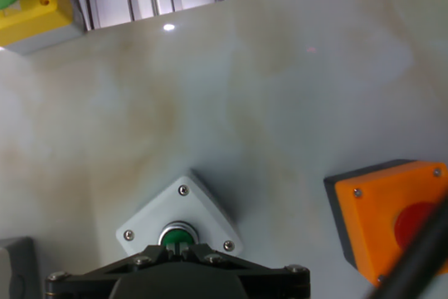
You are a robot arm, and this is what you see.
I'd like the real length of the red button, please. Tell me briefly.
Maybe 3 centimetres.
